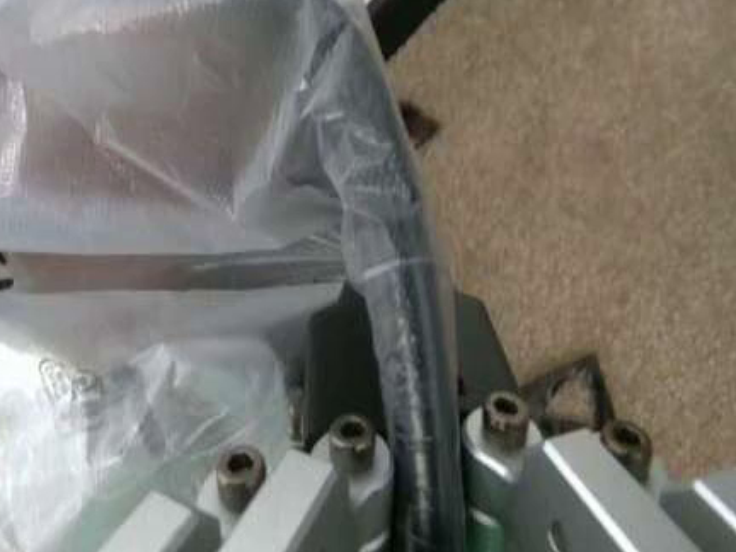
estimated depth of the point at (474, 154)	0.438 m.
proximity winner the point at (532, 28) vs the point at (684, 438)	The point at (684, 438).
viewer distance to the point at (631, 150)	0.383 m.
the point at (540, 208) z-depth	0.404 m.
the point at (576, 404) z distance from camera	0.365 m.
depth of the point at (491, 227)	0.420 m.
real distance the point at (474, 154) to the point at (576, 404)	0.160 m.
